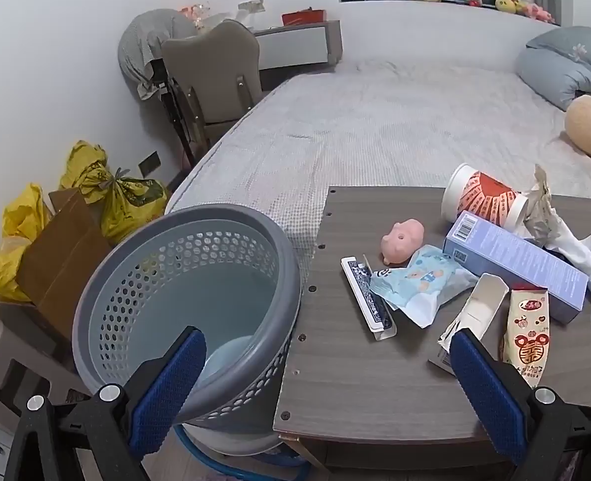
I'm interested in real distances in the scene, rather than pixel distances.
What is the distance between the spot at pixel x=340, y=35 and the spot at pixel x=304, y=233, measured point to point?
The 3D distance between the spot at pixel x=340, y=35 and the spot at pixel x=304, y=233 comes to 147.9 centimetres.

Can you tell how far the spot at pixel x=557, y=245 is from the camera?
The spot at pixel x=557, y=245 lies at roughly 23.7 centimetres from the camera.

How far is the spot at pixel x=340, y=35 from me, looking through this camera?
The depth of the spot at pixel x=340, y=35 is 144.0 centimetres.

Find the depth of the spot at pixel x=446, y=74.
The range from the camera to the spot at pixel x=446, y=74 is 119.9 centimetres.

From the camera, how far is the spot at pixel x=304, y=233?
The spot at pixel x=304, y=233 is at a depth of 53.6 centimetres.

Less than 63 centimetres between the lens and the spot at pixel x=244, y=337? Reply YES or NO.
YES

